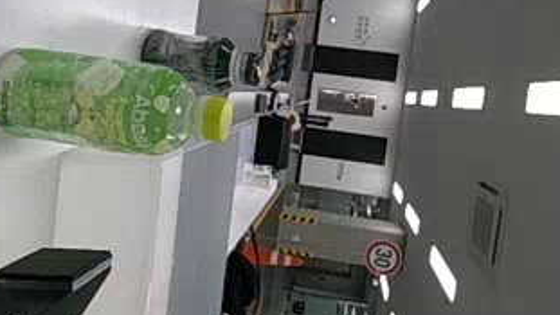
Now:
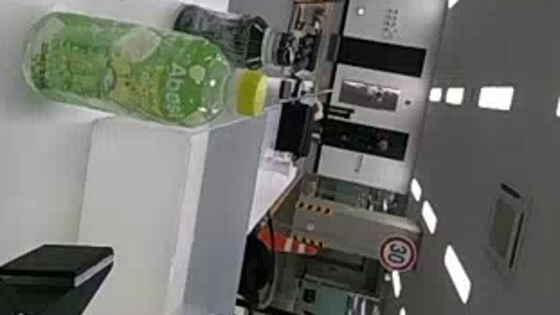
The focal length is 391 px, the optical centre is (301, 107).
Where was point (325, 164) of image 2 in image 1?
[306, 174]
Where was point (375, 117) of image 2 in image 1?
[353, 124]
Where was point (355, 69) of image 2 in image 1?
[331, 77]
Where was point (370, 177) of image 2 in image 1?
[351, 183]
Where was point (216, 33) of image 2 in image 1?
[183, 56]
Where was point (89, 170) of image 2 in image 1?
[59, 202]
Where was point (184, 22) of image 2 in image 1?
[150, 47]
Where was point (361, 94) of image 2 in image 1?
[338, 101]
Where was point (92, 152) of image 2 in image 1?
[62, 184]
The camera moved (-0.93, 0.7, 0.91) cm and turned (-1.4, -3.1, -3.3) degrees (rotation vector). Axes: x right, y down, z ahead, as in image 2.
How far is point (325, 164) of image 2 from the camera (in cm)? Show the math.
In image 1: (306, 174)
Lens distortion: small
Corrected for the turn = (306, 174) rotated by (1.4, 3.1, 3.3) degrees = (324, 165)
Shift in x = 324 - 325 = -1 px, too small to triangulate
Depth by eye ≈ 718.6 cm
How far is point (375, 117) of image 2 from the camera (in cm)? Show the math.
In image 1: (353, 124)
Lens distortion: small
Corrected for the turn = (353, 124) rotated by (1.4, 3.1, 3.3) degrees = (374, 118)
Shift in x = 374 - 375 = -1 px, too small to triangulate
Depth by eye ≈ 715.7 cm
